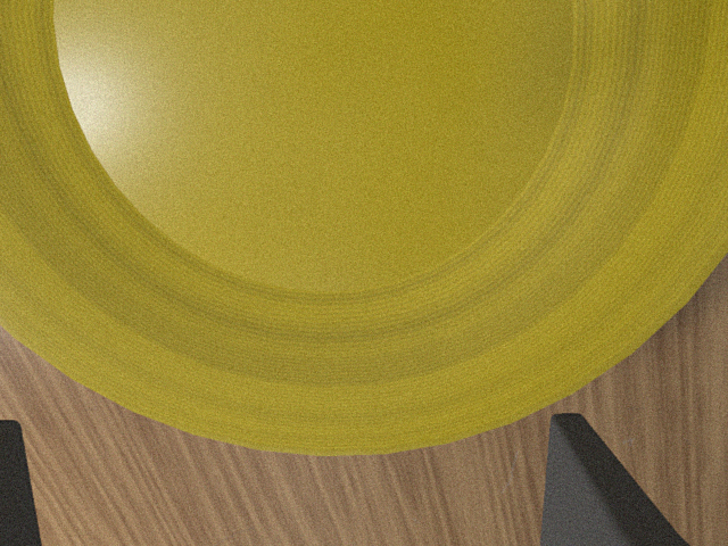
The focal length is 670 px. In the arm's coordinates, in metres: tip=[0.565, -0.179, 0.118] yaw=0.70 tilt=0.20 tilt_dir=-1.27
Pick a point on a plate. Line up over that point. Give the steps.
Plate: at (355, 205)
Spot straight below the gripper: (356, 187)
Error right in the picture ≈ 0.000 m
Error up in the picture ≈ -0.006 m
Picture right, in the arm's axes = (cos(yaw), sin(yaw)) = (cos(0.70), sin(0.70)) = (0.765, 0.644)
Picture up, in the arm's axes = (-sin(yaw), cos(yaw)) = (-0.644, 0.765)
Move = error right × picture right + error up × picture up = 0.000 × (0.765, 0.644) + (-0.006) × (-0.644, 0.765) = (0.004, -0.005) m
Goal = tip + move = (0.565, -0.179) + (0.004, -0.005) = (0.569, -0.184) m
Length of the move = √(0.004² + (-0.005)²) = 0.006 m
Lined up before the move (within 0.02 m)? 0.006 < 0.02, so yes
